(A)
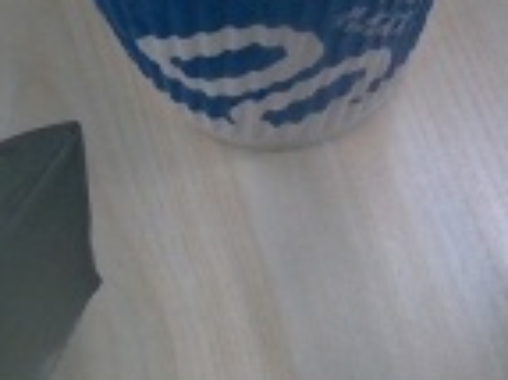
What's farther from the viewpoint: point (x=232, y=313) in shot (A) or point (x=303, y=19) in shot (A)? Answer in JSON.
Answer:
{"estimate": "point (x=232, y=313) in shot (A)"}
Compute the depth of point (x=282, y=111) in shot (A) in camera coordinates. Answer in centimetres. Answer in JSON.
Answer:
{"estimate_cm": 12.8}
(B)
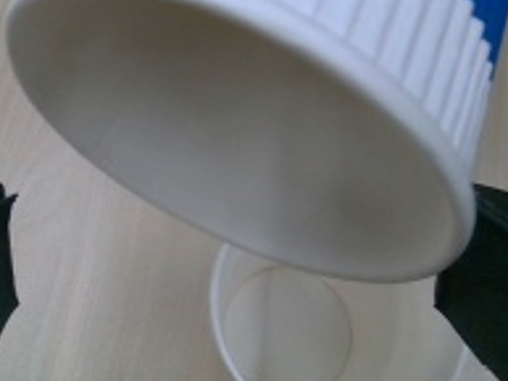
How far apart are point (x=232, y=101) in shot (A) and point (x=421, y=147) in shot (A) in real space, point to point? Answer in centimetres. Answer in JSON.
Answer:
{"estimate_cm": 4.5}
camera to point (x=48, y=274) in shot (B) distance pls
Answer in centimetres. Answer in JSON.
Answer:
{"estimate_cm": 25.3}
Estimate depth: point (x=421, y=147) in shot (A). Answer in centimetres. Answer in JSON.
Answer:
{"estimate_cm": 15.0}
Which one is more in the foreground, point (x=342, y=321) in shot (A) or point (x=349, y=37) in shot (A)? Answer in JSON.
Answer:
{"estimate": "point (x=349, y=37) in shot (A)"}
